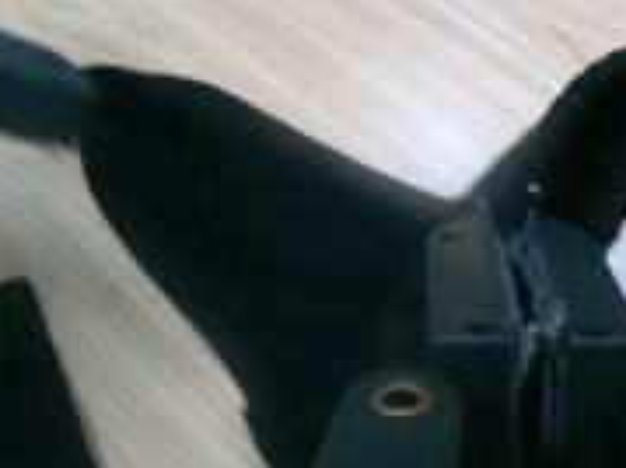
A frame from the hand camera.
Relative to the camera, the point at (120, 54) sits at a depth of 315mm.
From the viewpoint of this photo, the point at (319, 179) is 241mm away.
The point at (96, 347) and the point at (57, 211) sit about 59mm from each other.
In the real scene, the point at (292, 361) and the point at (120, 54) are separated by 161mm, point to point.
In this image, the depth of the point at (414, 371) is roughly 77mm.
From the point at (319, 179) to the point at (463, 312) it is 162mm.
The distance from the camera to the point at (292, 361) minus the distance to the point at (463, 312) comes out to 136mm.
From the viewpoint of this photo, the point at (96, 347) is 243mm away.
